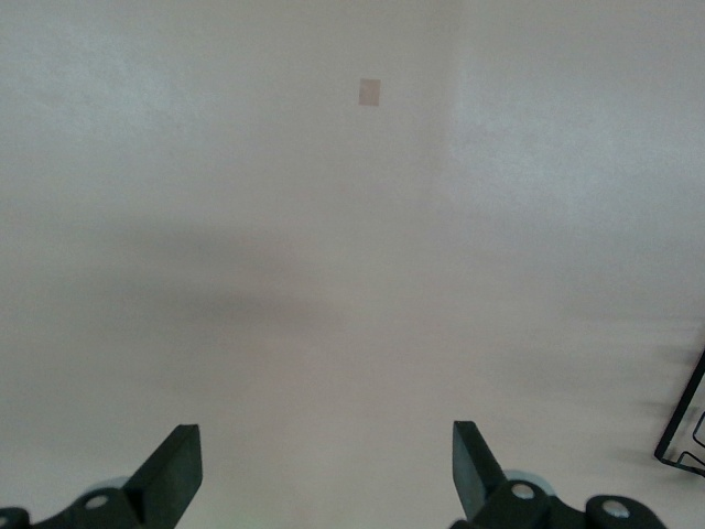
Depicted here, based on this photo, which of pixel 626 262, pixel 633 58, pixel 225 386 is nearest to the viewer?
pixel 633 58

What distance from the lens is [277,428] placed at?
58.5 cm

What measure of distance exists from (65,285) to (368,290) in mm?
397

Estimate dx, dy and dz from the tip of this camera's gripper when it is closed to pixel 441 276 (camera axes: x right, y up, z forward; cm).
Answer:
(11.7, 5.4, 37.2)

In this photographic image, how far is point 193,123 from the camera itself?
0.51 meters

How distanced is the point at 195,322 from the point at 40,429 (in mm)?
285

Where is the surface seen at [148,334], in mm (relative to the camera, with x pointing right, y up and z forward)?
(-276, -87, 565)

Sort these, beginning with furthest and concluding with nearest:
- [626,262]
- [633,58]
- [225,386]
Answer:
[225,386] → [626,262] → [633,58]

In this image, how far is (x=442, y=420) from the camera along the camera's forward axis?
574mm

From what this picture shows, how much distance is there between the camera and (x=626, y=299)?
0.53 metres

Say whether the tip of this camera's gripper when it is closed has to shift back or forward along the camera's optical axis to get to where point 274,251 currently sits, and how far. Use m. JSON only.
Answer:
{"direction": "forward", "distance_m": 0.373}

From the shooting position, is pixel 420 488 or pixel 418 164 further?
pixel 420 488

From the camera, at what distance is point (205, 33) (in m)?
0.49

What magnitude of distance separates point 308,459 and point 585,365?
15.44 inches

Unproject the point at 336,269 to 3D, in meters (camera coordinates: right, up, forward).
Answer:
(-0.024, 0.000, 0.539)

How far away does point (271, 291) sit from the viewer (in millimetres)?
548

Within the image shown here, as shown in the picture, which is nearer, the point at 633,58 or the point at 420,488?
the point at 633,58

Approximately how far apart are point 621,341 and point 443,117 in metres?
0.36

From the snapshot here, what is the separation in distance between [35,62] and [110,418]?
0.46 m

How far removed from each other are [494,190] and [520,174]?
0.116ft

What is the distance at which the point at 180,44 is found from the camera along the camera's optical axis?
49.4cm

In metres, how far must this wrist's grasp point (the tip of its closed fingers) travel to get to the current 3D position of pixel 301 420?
0.45

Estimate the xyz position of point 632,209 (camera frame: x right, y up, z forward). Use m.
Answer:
(0.335, 0.072, 0.512)

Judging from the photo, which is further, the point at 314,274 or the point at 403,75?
the point at 314,274

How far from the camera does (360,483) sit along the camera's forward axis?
59.7 centimetres

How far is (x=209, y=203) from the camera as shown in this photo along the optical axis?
0.53m

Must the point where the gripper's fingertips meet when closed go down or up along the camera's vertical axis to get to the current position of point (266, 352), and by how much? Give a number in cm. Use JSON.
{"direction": "down", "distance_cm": 4.7}
